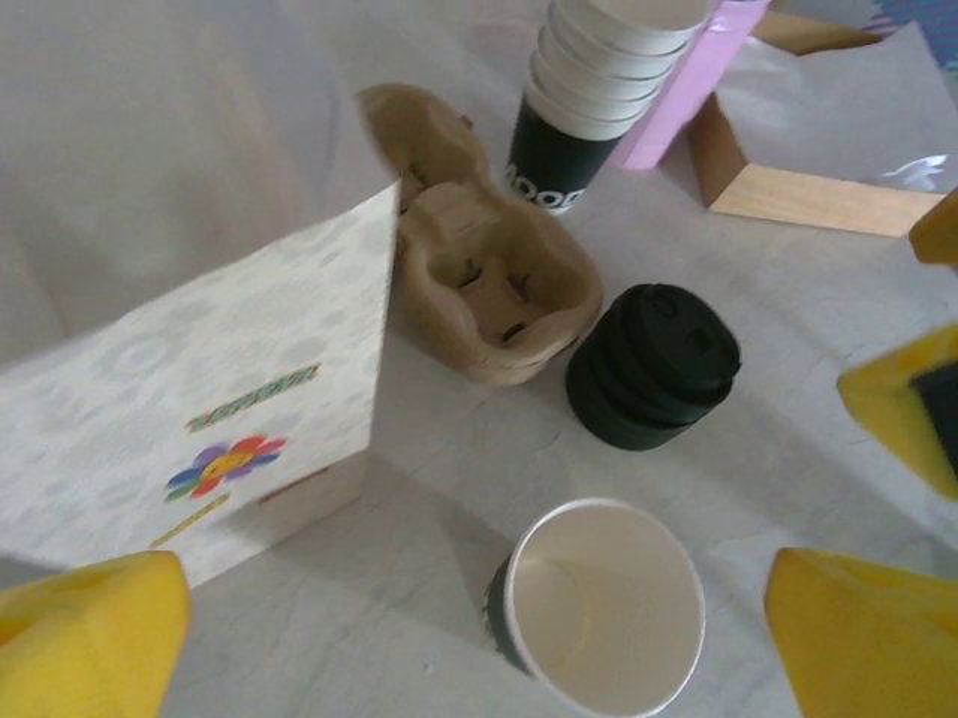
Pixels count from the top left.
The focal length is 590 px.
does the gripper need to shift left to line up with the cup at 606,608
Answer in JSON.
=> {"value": false}
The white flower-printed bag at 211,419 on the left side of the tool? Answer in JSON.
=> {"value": true}
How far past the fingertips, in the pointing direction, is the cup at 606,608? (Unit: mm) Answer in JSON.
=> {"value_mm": 167}
